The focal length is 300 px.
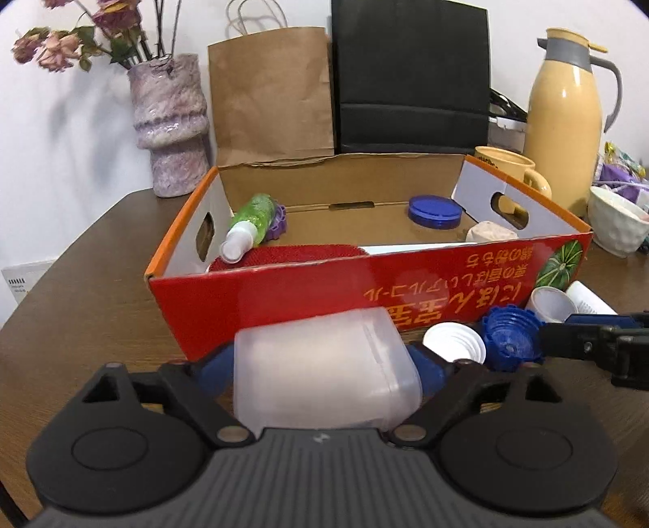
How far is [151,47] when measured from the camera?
13.16 inches

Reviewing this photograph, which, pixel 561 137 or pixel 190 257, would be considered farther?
pixel 561 137

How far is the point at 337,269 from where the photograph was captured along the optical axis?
6.02 inches

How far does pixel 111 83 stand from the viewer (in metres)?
0.41

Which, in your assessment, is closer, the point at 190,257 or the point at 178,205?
the point at 190,257

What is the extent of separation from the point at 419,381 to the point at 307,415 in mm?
48

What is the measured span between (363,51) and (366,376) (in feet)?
1.42

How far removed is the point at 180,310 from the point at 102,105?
1.964 ft

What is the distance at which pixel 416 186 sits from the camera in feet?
1.22

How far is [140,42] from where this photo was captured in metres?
0.30

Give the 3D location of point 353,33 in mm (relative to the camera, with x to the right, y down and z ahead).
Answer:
(43, -344, 339)

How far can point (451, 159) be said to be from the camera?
0.35 m

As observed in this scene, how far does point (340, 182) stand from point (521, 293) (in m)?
0.24

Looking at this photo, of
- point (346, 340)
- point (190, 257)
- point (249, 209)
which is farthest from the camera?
point (249, 209)

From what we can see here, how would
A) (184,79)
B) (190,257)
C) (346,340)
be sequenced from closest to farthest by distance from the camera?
1. (346,340)
2. (190,257)
3. (184,79)

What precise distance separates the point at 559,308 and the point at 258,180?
1.088 ft

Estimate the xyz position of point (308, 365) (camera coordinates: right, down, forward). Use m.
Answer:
(-0.007, 0.042, 0.131)

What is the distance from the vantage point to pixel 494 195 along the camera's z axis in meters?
0.31

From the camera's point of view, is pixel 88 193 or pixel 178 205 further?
pixel 88 193

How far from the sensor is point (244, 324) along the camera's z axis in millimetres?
165

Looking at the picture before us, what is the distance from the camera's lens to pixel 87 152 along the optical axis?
0.48 m

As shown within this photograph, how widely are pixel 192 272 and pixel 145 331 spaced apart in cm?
6.7

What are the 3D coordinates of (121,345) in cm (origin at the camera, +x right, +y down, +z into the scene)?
(-15.6, 5.7, 19.2)
